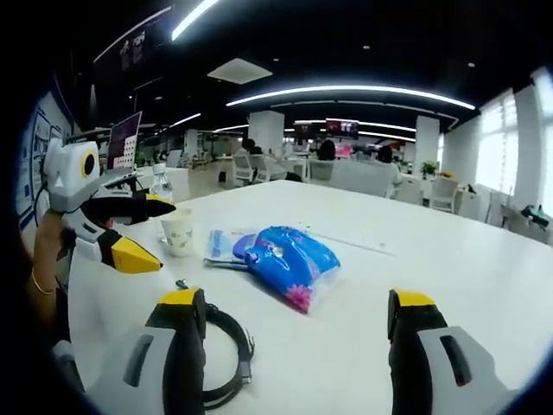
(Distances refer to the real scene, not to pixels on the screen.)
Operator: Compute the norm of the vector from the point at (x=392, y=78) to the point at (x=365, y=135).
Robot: 2.44 meters
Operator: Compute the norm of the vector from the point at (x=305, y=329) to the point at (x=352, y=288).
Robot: 0.11 meters
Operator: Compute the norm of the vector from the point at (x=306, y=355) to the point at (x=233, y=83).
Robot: 4.98 meters
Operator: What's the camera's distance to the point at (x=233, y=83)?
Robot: 3.55 meters
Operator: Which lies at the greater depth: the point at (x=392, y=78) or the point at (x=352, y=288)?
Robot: The point at (x=392, y=78)
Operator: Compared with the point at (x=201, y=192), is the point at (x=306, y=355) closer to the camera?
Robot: Yes
